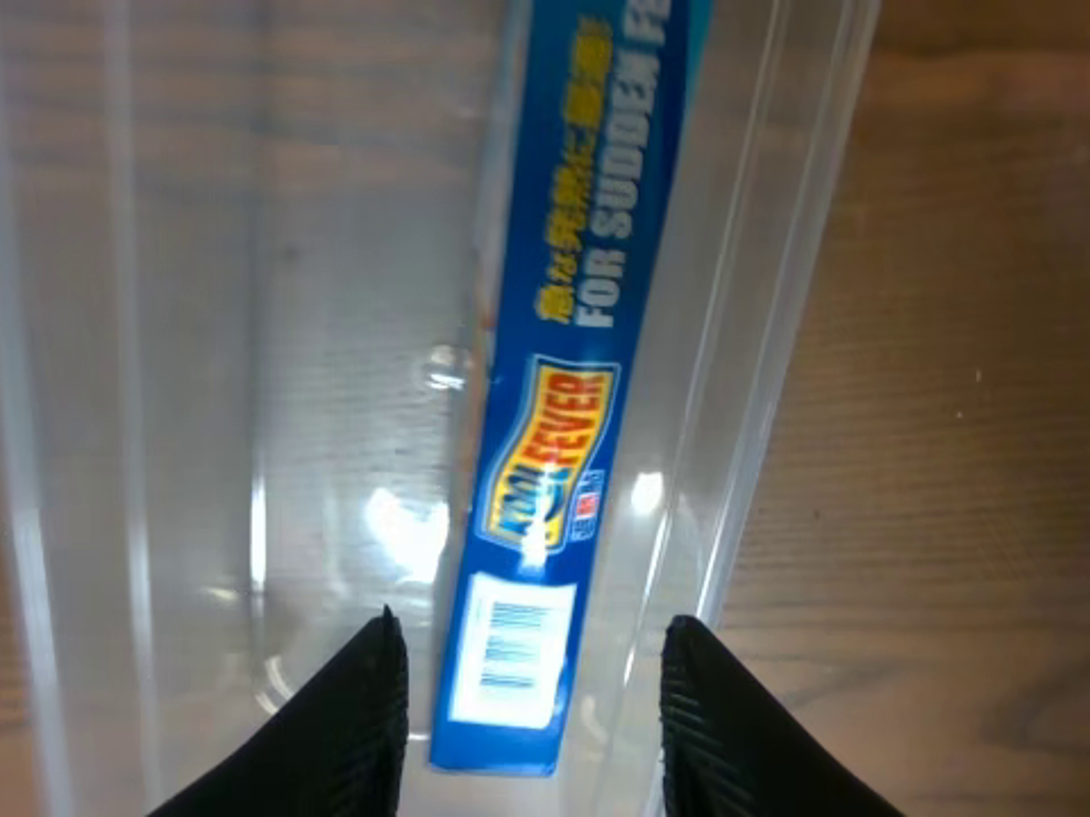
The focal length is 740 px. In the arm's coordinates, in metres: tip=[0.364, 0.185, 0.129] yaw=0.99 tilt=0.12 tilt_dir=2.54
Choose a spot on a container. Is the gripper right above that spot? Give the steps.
Container: pixel (239, 148)
Spot straight below the gripper: (535, 378)
Error right in the image ≈ -0.084 m
Error up in the image ≈ 0.068 m
Image right, in the arm's axes = (cos(yaw), sin(yaw)) = (cos(0.99), sin(0.99)) = (0.549, 0.836)
Image up, in the arm's axes = (-sin(yaw), cos(yaw)) = (-0.836, 0.549)
Move = error right × image right + error up × image up = -0.084 × (0.549, 0.836) + 0.068 × (-0.836, 0.549) = (-0.103, -0.033) m
Goal = tip + move = (0.364, 0.185) + (-0.103, -0.033) = (0.261, 0.152) m
Length of the move = √((-0.103)² + (-0.033)²) = 0.108 m
Lined up (within 0.02 m)? 0.108 ≥ 0.02, so no
